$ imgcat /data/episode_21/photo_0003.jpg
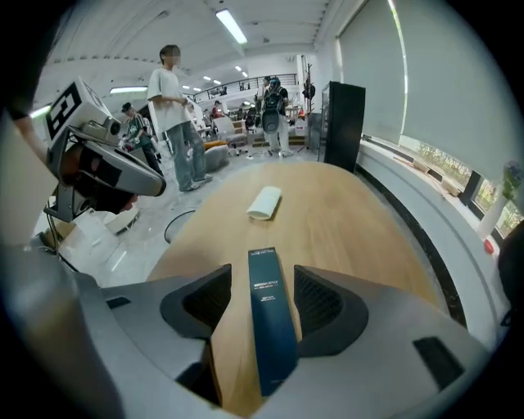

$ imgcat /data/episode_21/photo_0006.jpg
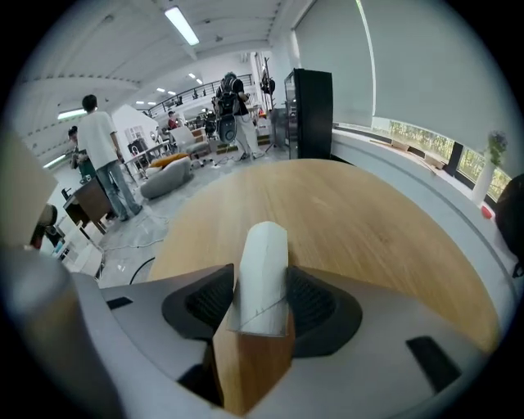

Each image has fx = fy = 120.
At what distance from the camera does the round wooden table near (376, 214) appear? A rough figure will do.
approx. 16 centimeters
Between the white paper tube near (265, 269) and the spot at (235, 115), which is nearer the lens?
the white paper tube near (265, 269)
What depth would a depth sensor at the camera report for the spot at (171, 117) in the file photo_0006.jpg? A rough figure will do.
approx. 319 centimeters
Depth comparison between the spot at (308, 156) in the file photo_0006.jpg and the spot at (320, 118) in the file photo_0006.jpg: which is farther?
the spot at (308, 156) in the file photo_0006.jpg
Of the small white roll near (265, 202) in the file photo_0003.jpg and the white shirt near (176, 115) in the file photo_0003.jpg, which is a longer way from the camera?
the white shirt
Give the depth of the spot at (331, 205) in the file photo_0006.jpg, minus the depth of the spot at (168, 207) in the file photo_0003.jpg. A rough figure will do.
-97 centimeters
